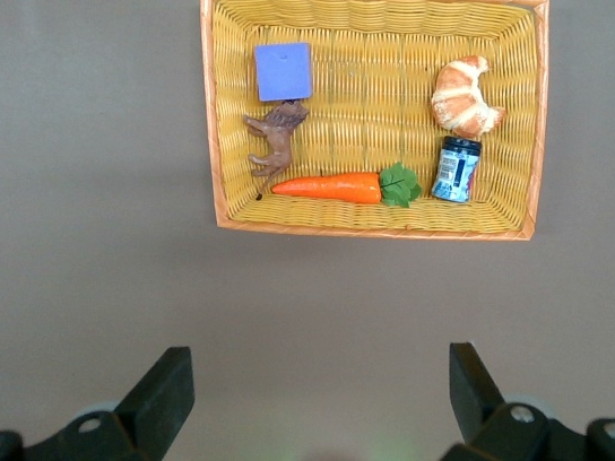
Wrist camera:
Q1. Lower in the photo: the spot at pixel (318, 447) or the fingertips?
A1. the spot at pixel (318, 447)

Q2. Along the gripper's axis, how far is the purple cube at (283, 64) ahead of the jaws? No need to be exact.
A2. ~36 centimeters

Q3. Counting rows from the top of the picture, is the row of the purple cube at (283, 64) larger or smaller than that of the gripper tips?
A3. smaller

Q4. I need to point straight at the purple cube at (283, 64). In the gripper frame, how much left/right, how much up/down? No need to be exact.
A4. left by 6 centimeters and up by 16 centimeters

